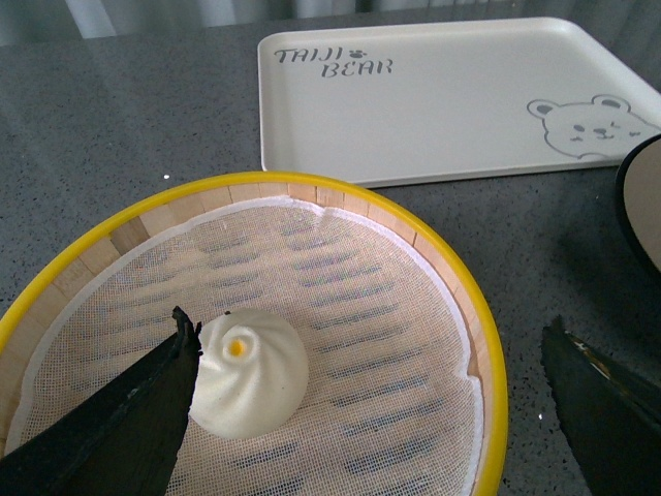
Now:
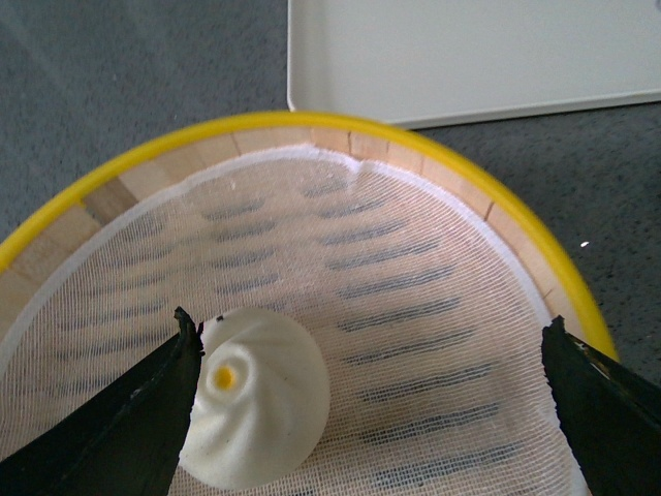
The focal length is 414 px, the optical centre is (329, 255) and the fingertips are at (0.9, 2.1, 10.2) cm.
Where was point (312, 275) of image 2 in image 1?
[289, 290]
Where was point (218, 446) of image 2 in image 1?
[232, 397]
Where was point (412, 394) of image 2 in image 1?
[367, 369]
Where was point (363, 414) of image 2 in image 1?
[332, 386]
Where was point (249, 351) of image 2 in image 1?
[253, 331]
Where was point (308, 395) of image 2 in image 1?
[295, 364]
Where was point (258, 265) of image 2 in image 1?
[247, 284]
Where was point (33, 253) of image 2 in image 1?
[69, 273]
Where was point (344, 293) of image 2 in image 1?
[314, 303]
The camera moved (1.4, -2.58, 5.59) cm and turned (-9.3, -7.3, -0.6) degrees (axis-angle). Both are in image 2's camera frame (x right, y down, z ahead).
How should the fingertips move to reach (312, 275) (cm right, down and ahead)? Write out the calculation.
Same point in image 1: (289, 290)
Lens distortion: small
Without the rotation = (289, 290) rotated by (9.3, 7.3, 0.6) degrees = (342, 222)
Disparity in y = 222 - 275 = -53 px
Pixels from centre = 222 - 255 = -33 px
Depth = (focal length * move down - pixels from centre * move ahead) / disparity = (414 * (-2.58) - (-33) * 5.59) / (-53) = (-1068.12 - (-184.47)) / (-53) = -883.65 / (-53) = 16.7 cm
Right of the camera = (x - centre x) * depth / focal length = (312 - 329) * 16.7 / 414 = -0.7 cm
Down from the camera = (y - centre y) * depth / focal length = (275 - 255) * 16.7 / 414 = 0.8 cm
From the fingertips = (right, down, depth) - fingertips = (-0.7, 0.8, 16.7) - (0.9, 2.1, 10.2) = (-1.6, -1.3, 6.5) cm
Would closing now pinch that exact spot? no
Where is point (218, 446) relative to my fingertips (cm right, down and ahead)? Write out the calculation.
Same point in image 1: (232, 397)
Lens distortion: small
Without the rotation = (232, 397) rotated by (9.3, 7.3, 0.6) degrees = (288, 322)
Disparity in y = 322 - 446 = -124 px
Pixels from centre = 322 - 255 = 67 px
Depth = (focal length * move down - pixels from centre * move ahead) / disparity = (414 * (-2.58) - 67 * 5.59) / (-124) = (-1068.12 - 374.53) / (-124) = -1442.65 / (-124) = 11.6 cm
Right of the camera = (x - centre x) * depth / focal length = (218 - 329) * 11.6 / 414 = -3.1 cm
Down from the camera = (y - centre y) * depth / focal length = (446 - 255) * 11.6 / 414 = 5.4 cm
From the fingertips = (right, down, depth) - fingertips = (-3.1, 5.4, 11.6) - (0.9, 2.1, 10.2) = (-4.0, 3.3, 1.4) cm
Would closing now pinch that exact spot? no
